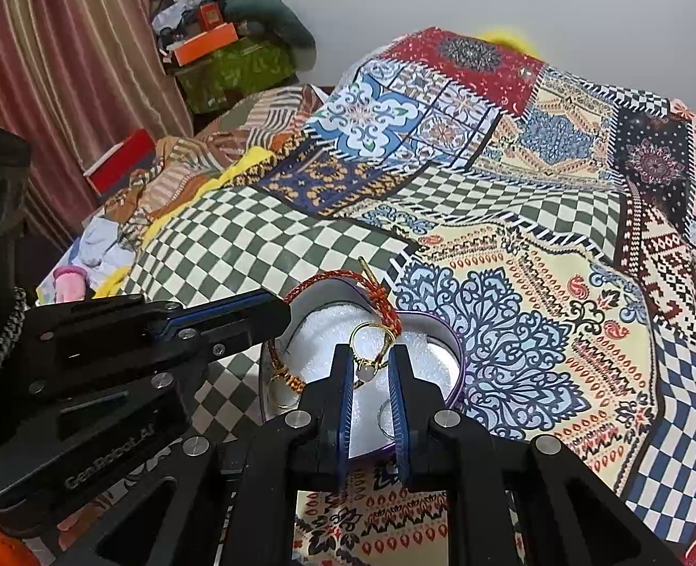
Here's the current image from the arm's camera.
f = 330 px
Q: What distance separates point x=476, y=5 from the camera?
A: ~800 millimeters
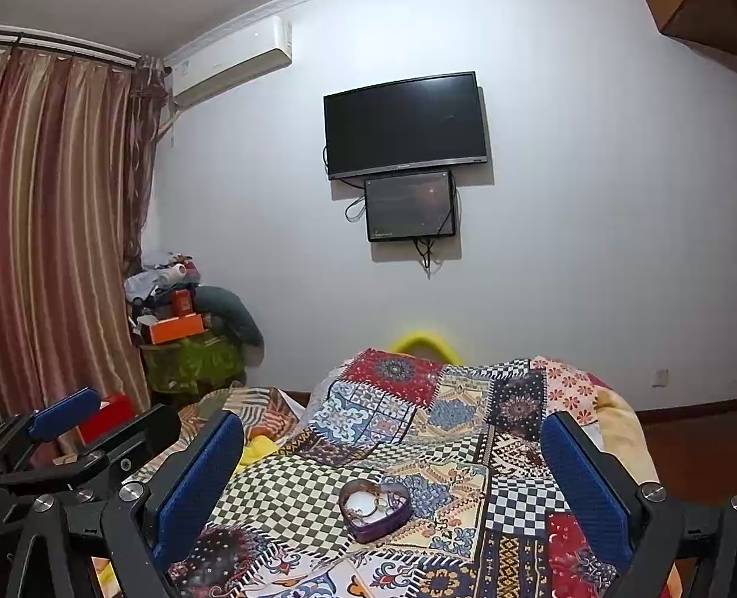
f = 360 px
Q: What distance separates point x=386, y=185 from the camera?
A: ~1562 millimeters
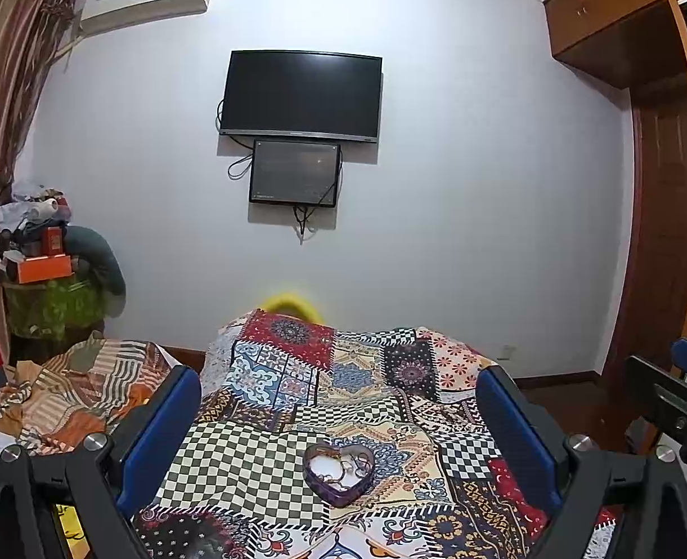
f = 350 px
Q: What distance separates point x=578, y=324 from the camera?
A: ~1854 millimeters
